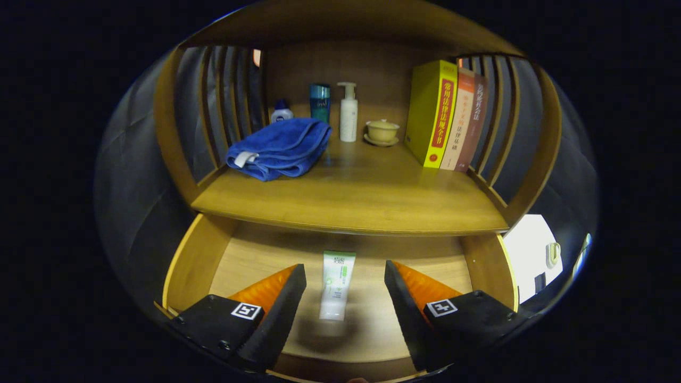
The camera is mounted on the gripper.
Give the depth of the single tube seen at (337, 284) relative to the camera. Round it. Somewhere near 0.25 m.
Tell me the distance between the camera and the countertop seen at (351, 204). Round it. It's roughly 0.24 m from the lens.
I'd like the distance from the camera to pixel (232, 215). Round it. The depth is 0.22 m.
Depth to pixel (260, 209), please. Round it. Its depth is about 0.22 m.
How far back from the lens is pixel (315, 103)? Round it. Its depth is about 0.37 m.
